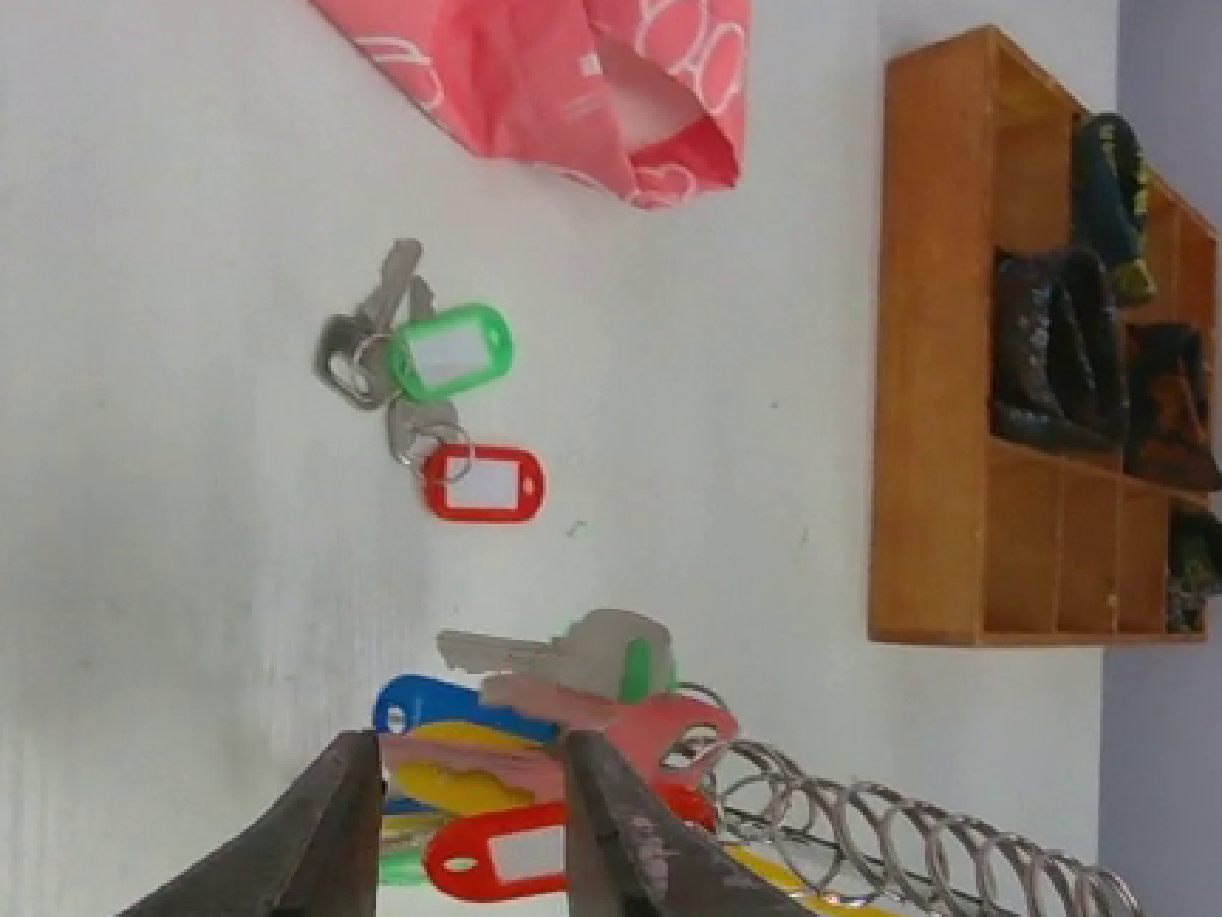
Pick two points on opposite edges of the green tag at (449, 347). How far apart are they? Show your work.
Physical span ~ 2.2 cm
Edge pixels: (438, 314), (463, 389)
Apparent span = sqrt((463 - 438)**2 + (389 - 314)**2) = 79 px
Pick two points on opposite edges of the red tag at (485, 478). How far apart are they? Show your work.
Physical span ~ 2.2 cm
Edge pixels: (485, 448), (485, 522)
Apparent span = 522 - 448 = 74 px
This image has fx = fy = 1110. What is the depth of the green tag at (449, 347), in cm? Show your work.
Distance from the camera = focal length * physical span / apparent span = 1110 * 2.2 / 79 = 30.9 cm
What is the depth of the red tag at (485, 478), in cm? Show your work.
Distance from the camera = focal length * physical span / apparent span = 1110 * 2.2 / 74 = 33.0 cm
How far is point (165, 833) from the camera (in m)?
0.26
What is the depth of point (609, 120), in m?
0.30
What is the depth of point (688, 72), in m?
0.30
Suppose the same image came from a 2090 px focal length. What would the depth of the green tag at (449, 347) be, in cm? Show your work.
Distance from the camera = focal length * physical span / apparent span = 2090 * 2.2 / 79 = 58.2 cm
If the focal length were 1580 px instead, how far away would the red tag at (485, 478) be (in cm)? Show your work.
Distance from the camera = focal length * physical span / apparent span = 1580 * 2.2 / 74 = 47.0 cm
